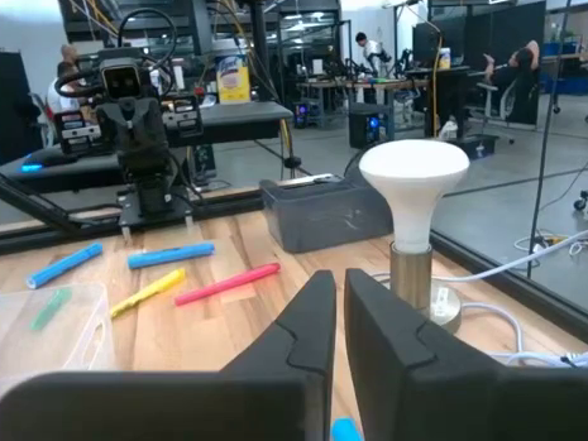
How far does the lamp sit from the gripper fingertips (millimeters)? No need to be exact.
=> 247
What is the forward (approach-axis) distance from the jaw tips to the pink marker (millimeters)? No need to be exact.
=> 363
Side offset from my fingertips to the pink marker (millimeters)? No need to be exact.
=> 68 to the left
